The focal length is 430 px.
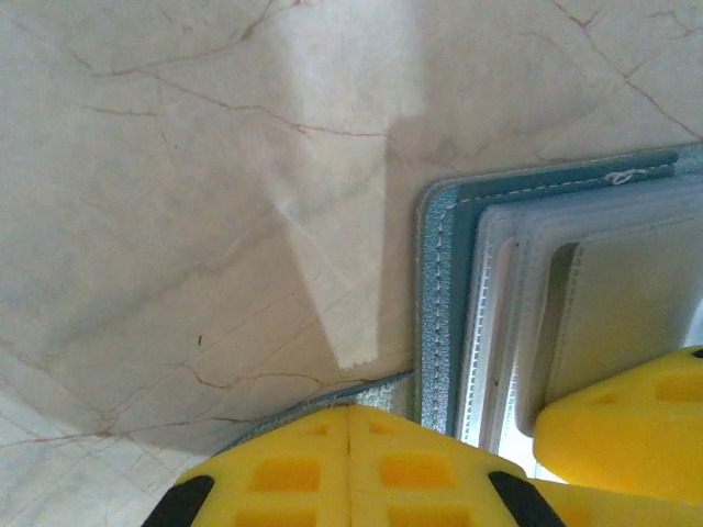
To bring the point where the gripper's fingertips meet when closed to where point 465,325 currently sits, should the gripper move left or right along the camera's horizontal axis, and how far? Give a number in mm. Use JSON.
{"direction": "right", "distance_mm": 23}

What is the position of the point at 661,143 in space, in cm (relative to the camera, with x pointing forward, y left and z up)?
(8.9, -6.6, 2.5)

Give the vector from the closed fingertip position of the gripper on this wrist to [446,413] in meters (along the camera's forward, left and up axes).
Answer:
(0.001, -0.021, 0.003)

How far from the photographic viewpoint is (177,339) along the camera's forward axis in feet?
0.24

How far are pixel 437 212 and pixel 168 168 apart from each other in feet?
0.14

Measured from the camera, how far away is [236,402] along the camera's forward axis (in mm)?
83

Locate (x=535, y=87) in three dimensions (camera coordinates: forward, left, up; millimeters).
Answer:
(74, -33, 31)

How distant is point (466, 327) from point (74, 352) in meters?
0.07

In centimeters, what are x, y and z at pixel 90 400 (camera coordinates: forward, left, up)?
(7.3, 4.3, -2.3)

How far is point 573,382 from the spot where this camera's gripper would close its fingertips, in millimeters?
51

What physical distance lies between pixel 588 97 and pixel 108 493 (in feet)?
0.39

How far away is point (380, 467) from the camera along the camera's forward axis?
67mm

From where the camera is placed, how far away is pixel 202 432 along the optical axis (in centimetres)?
8.3

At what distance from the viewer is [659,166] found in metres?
0.09

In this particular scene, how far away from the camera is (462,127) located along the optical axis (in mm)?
73

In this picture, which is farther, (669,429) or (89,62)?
(669,429)

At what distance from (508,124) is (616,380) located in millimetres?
61

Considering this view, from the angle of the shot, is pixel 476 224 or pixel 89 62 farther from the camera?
pixel 476 224

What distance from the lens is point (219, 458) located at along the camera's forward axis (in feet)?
0.23

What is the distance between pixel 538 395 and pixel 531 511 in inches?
1.70

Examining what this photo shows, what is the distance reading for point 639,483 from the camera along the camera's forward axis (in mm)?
84

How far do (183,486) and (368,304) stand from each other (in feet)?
0.14

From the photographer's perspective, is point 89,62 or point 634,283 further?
point 634,283

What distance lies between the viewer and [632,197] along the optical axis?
0.268 feet
